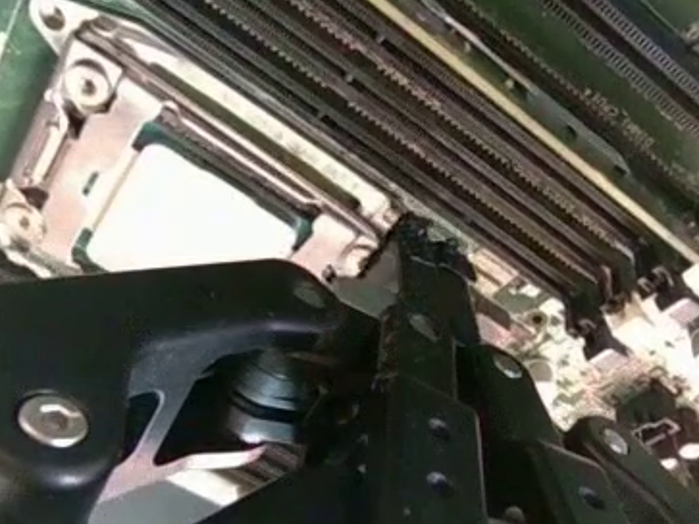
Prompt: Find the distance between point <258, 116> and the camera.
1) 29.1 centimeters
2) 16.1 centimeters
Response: 2

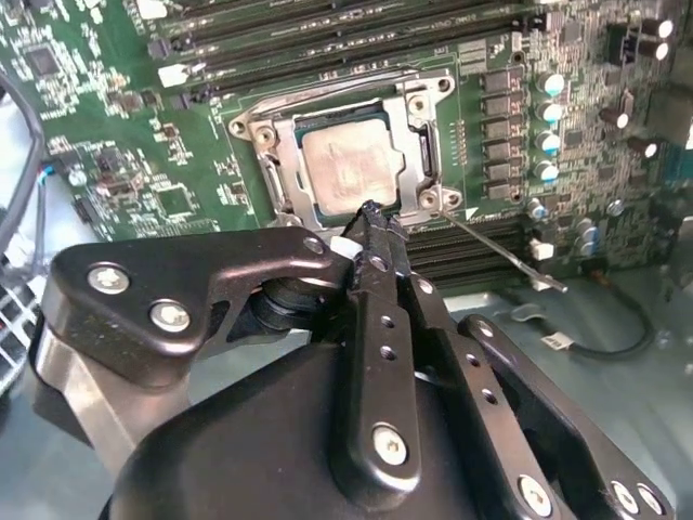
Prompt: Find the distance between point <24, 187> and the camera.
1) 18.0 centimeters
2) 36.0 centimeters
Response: 1

